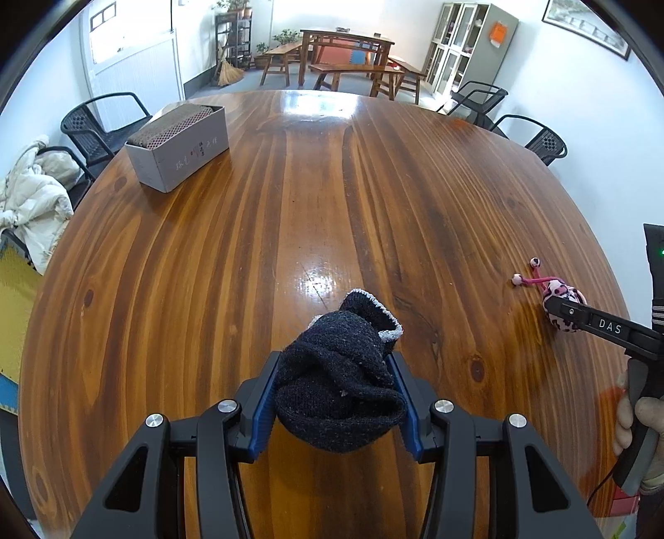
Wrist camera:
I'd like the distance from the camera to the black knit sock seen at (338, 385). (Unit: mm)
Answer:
Along the camera's viewing axis, the black knit sock seen at (338, 385) is 83 millimetres out.
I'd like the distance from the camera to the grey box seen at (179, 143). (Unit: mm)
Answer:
Along the camera's viewing axis, the grey box seen at (179, 143) is 190 millimetres out.
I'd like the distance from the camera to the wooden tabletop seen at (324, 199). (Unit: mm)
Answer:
Along the camera's viewing axis, the wooden tabletop seen at (324, 199) is 234 millimetres out.
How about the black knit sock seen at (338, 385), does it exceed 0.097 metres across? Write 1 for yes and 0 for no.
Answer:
0
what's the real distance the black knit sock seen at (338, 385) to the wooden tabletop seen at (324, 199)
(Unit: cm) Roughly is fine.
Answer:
As the crow flies, the black knit sock seen at (338, 385) to the wooden tabletop seen at (324, 199) is 19 centimetres.
